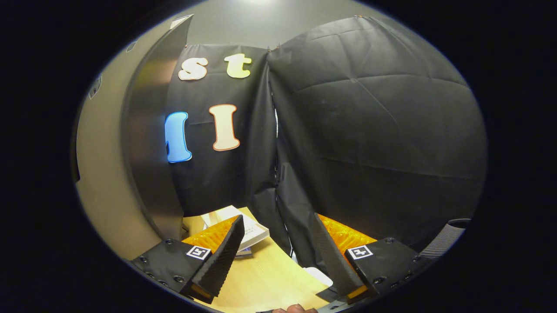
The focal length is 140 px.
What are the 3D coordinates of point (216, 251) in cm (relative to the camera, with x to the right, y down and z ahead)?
(-4.3, 7.2, 6.8)

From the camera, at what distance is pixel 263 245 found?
458 millimetres

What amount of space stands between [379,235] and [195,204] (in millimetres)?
949

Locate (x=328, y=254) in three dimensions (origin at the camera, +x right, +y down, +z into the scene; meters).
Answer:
(0.038, 0.083, 0.079)

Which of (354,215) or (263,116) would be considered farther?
(263,116)

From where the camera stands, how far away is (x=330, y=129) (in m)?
0.517

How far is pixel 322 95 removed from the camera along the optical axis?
49.8 cm

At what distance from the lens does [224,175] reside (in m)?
0.766

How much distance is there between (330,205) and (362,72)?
0.659m

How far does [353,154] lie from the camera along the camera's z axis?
457 mm

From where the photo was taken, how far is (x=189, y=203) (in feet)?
2.110

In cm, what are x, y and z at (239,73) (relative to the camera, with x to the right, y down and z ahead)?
(-25.5, -63.1, 70.7)

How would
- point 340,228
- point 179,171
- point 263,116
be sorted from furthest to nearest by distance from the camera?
1. point 263,116
2. point 179,171
3. point 340,228

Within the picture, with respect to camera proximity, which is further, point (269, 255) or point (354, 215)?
point (354, 215)

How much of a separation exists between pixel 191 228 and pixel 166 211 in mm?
316

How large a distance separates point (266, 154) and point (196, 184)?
46.6 centimetres

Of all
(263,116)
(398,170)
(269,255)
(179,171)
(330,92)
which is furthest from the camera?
(263,116)

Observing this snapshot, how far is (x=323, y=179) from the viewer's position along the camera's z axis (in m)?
0.607

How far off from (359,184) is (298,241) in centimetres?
66.9

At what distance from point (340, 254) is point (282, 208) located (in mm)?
855

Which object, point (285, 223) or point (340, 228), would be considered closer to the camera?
point (340, 228)

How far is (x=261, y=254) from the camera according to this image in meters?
0.404

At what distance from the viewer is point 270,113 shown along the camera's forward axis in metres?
0.824
